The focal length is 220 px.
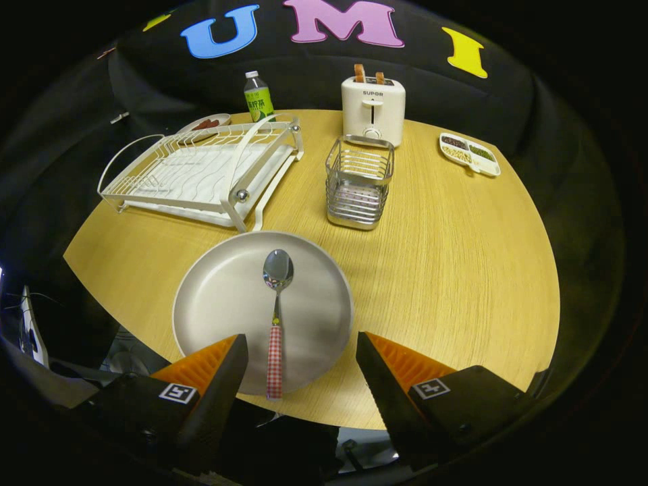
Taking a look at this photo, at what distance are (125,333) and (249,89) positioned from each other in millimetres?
1687

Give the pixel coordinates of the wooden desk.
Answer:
[460, 271]

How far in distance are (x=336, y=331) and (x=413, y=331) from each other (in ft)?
0.258

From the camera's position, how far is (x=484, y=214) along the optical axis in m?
0.289

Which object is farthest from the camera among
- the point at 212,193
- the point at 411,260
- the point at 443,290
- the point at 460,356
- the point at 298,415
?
the point at 212,193

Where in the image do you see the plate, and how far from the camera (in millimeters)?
(217, 296), 229 millimeters

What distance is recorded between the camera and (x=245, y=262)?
254 millimetres

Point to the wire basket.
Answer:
[359, 180]

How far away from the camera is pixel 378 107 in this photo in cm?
31.4

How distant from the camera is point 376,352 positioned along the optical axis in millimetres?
110

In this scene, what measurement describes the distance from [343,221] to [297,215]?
0.067 m

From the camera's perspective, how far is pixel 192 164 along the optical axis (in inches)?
16.11

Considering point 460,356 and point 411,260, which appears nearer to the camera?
point 460,356

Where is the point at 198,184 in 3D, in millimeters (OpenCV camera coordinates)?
(-233, -130, 355)

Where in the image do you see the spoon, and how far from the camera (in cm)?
(275, 316), 20.7 cm

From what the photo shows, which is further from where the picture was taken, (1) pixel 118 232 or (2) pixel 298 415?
(1) pixel 118 232

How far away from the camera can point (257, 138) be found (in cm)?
45.1

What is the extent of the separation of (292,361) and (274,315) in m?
0.057

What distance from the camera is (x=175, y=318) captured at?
188 millimetres

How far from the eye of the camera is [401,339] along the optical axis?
0.189m

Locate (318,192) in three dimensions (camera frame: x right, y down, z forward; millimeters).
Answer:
(-8, -89, 327)

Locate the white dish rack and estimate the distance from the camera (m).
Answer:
(200, 177), 0.372 m
